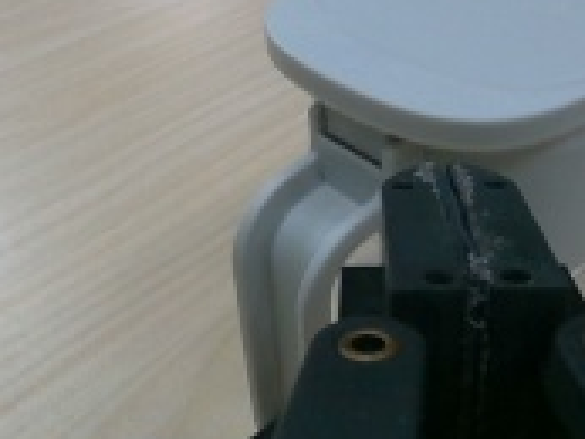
Of the point at (38, 376) and the point at (471, 1), the lower depth value goes to the point at (471, 1).
The distance from the camera to the point at (498, 268) is 8 centimeters.
distance from the point at (62, 65) to the point at (498, 268) is roughly 33 centimeters
The point at (437, 349) is at a depth of 8 centimeters.
Along the camera's viewing axis, the point at (207, 123) is 32 centimeters out.
The point at (221, 55) is at a depth of 37 centimeters.
